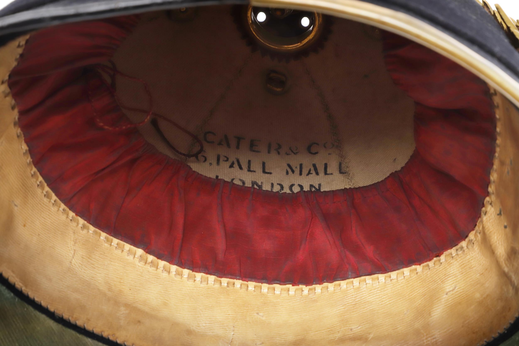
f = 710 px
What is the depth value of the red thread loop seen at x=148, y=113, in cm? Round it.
30
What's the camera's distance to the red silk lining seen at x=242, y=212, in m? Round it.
0.29
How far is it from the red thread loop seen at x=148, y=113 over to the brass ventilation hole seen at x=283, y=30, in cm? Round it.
9
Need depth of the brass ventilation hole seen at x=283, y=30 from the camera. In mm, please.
354
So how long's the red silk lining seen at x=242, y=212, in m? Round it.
0.18
